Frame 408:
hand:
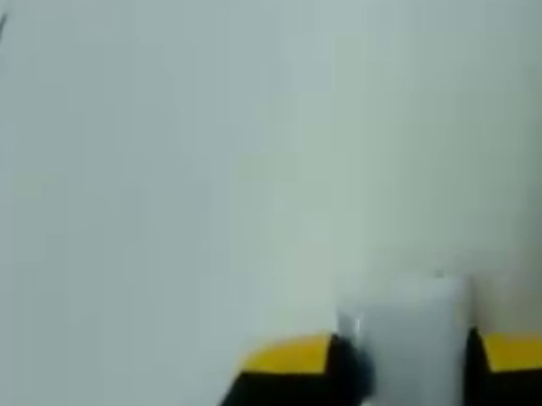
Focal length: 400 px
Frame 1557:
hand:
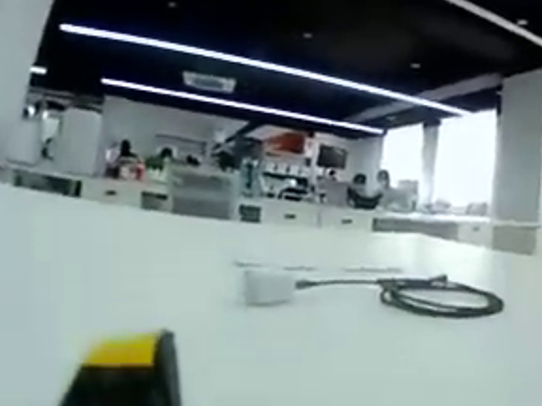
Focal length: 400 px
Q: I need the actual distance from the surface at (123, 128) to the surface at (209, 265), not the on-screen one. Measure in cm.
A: 648.1 centimeters
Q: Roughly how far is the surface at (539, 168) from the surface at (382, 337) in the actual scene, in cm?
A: 451.7 centimeters
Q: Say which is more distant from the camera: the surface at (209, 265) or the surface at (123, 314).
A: the surface at (209, 265)
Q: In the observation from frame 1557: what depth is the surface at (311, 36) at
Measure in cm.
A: 446.3 centimeters
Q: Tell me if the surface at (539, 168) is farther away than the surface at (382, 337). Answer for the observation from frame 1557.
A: yes
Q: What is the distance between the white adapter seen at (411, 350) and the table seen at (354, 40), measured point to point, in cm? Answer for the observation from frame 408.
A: 10.8 centimeters
